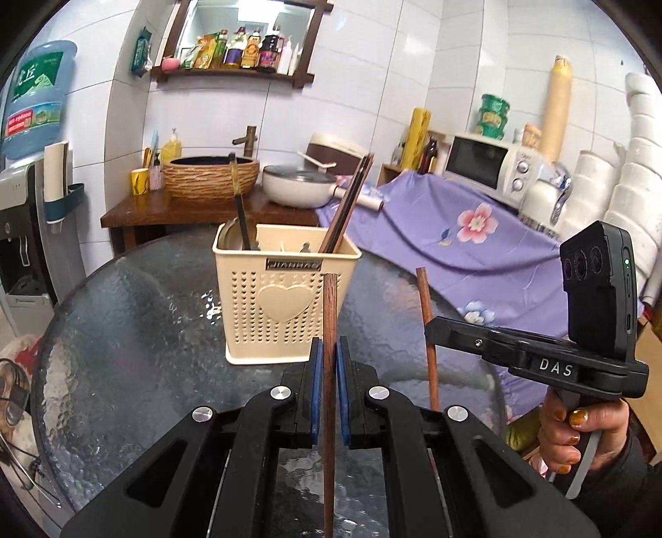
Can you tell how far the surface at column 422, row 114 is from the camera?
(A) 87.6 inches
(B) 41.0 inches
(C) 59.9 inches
B
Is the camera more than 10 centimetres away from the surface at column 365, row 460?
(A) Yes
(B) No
A
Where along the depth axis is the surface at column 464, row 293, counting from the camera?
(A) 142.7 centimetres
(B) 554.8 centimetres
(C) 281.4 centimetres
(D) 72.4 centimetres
D
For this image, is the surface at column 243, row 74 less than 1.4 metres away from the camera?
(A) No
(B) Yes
B
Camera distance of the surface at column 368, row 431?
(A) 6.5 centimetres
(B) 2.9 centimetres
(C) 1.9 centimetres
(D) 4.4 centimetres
A
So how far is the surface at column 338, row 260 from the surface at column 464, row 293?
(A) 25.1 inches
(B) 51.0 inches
A
